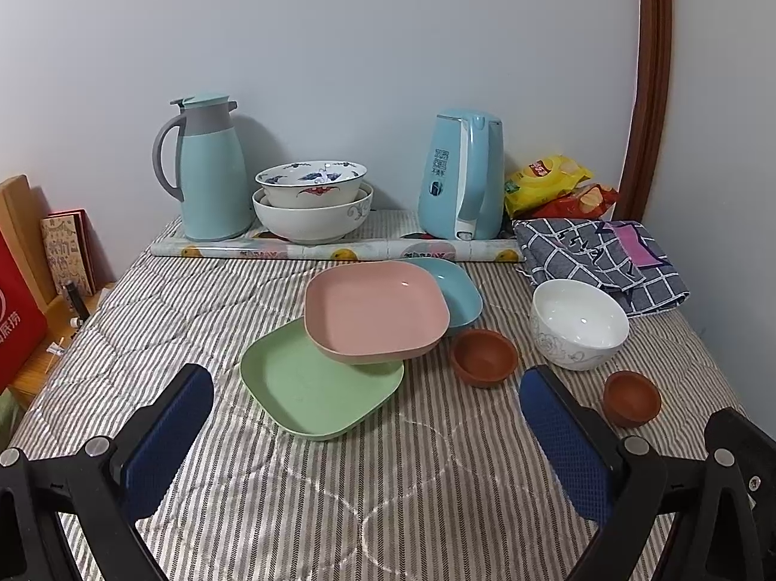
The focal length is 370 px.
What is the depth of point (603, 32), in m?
0.519
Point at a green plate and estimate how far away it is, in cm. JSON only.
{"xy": [317, 385], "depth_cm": 35.0}
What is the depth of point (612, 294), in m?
0.452
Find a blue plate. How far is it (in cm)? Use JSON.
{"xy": [455, 289], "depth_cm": 47.5}
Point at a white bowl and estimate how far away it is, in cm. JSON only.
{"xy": [578, 323], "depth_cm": 39.4}
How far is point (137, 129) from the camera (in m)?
0.610
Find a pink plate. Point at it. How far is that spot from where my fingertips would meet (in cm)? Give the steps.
Where the fingertips would meet: pixel (367, 358), depth ≈ 13.1 cm
Pink plate: pixel (375, 314), depth ≈ 39.8 cm
Ahead = object depth - fingertip depth = 39.8 - 13.1 = 26.7 cm
Right of the fingertips ≈ 0.8 cm
Down from the fingertips ≈ 2.1 cm
Total distance = √(ahead² + right² + down²) = √(26.7² + 0.8² + 2.1²) = 26.8 cm
